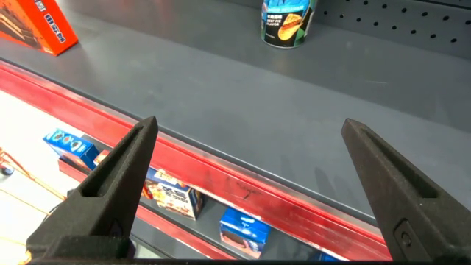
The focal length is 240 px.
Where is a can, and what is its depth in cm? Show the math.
Position in the image: (287, 14)
Edges: (261, 24), (309, 24)
Size in pixels = 309 - 261 = 48 px
Real size ≈ 6.8 cm
Distance = focal length × real size / size in pixels = 240 × 6.8 / 48 = 34.0 cm
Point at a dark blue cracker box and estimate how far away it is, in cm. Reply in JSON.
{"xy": [76, 150], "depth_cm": 62.3}
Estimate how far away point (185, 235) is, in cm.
54.2
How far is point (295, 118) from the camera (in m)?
0.278
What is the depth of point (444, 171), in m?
0.225
